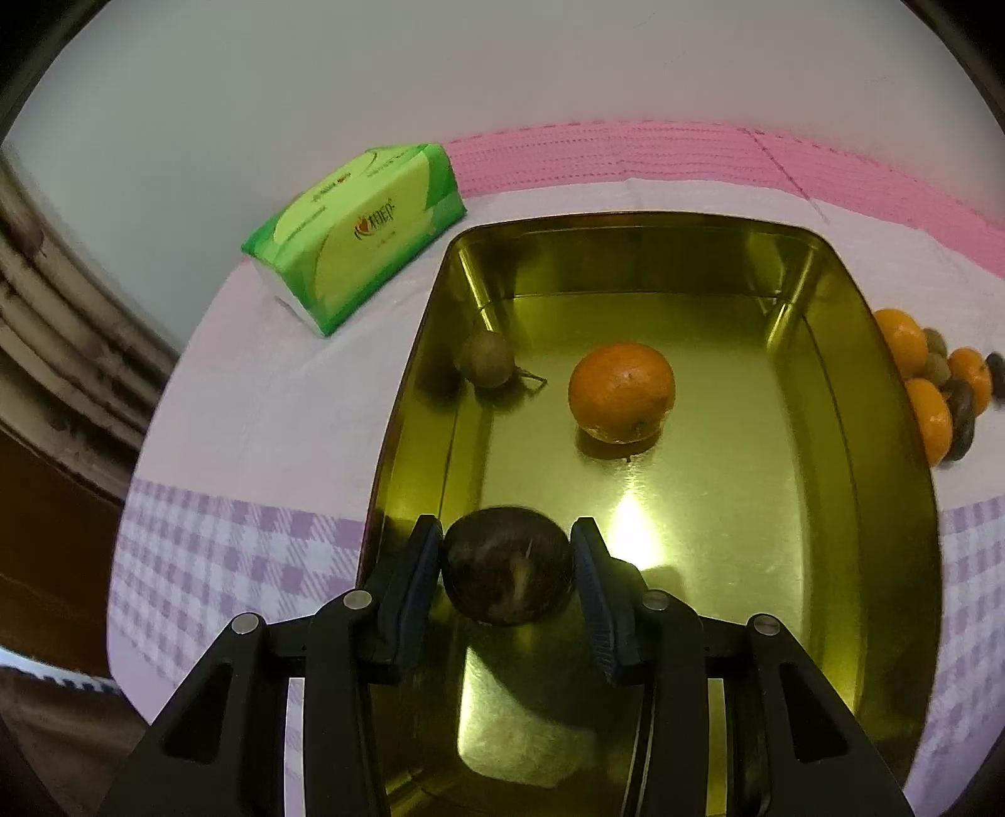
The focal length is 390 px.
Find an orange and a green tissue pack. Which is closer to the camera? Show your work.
Orange: at (622, 389), depth ≈ 11.9 cm
Green tissue pack: at (347, 234), depth ≈ 18.8 cm
Depths: 11.9 < 18.8
Closer: orange
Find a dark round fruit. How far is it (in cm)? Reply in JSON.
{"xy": [507, 560], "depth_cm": 9.9}
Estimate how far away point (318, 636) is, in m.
0.062
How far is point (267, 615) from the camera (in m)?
0.141
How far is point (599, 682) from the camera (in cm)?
10.7
